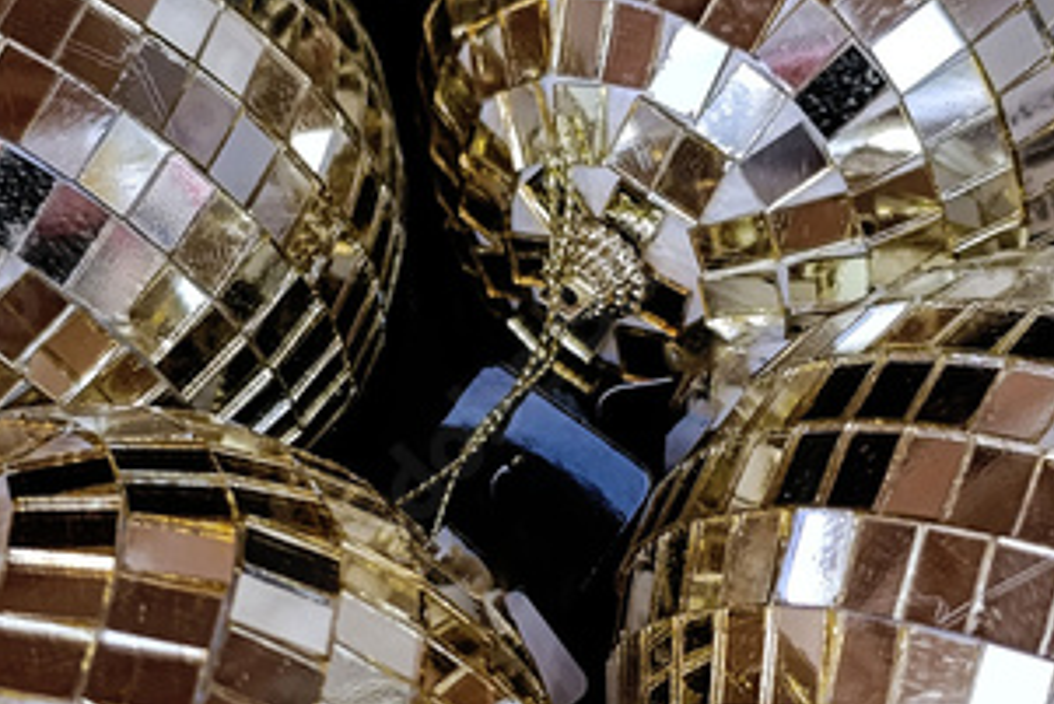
In this image, the depth of the hanging string at pixel column 565, row 299 is roughly 23.9 centimetres.
The actual distance between the surface at column 919, row 211 and the hanging string at pixel column 565, row 299 is close to 3.4 centimetres.
The surface at column 919, row 211 has a depth from the camera of 23.0 centimetres.
The surface at column 831, row 246 lies at roughly 23.1 centimetres from the camera.
The distance separating the surface at column 831, row 246 and the surface at column 278, row 387 is roughly 5.5 centimetres.
